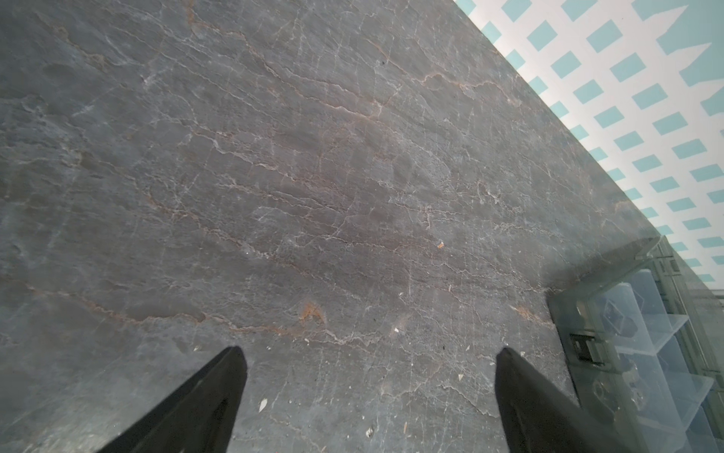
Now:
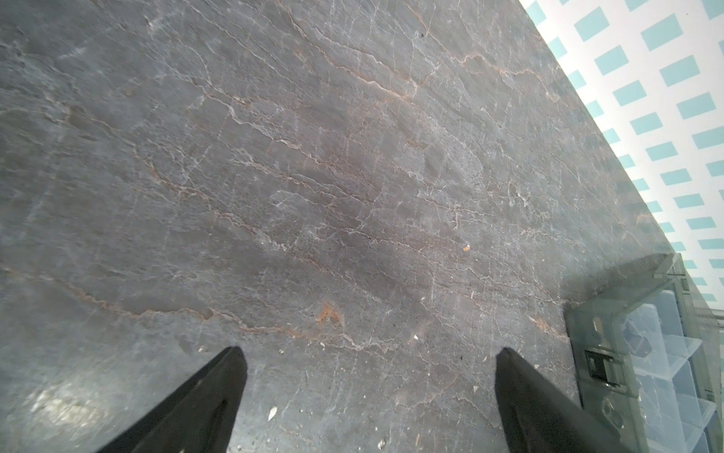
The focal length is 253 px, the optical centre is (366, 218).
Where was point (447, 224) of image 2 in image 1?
[419, 224]
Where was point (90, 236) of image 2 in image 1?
[99, 256]
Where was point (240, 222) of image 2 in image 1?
[226, 236]
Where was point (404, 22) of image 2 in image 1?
[365, 54]
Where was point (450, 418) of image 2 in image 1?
[437, 405]
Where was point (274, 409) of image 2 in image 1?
[264, 401]
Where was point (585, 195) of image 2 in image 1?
[558, 188]
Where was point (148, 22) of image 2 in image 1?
[143, 79]
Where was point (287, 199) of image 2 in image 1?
[268, 213]
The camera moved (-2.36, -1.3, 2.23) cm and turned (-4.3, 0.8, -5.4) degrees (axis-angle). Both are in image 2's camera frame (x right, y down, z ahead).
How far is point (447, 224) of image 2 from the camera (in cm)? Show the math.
In image 1: (419, 224)
Lens distortion: small
Without the rotation = (419, 224) rotated by (4.3, -0.8, 5.4) degrees = (415, 210)
Disparity in x = 415 - 447 = -32 px
Pixels from centre = 415 - 366 = 49 px
Depth = (focal length * move right - pixels from centre * move ahead) / disparity = (253 * (-2.36) - 49 * 2.23) / (-32) = (-597.08 - 109.27) / (-32) = -706.35 / (-32) = 22.1 cm
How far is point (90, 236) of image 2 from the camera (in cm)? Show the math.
In image 1: (99, 256)
Lens distortion: small
Without the rotation = (99, 256) rotated by (4.3, -0.8, 5.4) degrees = (91, 212)
Disparity in y = 212 - 236 = -24 px
Pixels from centre = 212 - 218 = -6 px
Depth = (focal length * move down - pixels from centre * move ahead) / disparity = (253 * (-1.3) - (-6) * 2.23) / (-24) = (-328.9 - (-13.38)) / (-24) = -315.52 / (-24) = 13.1 cm
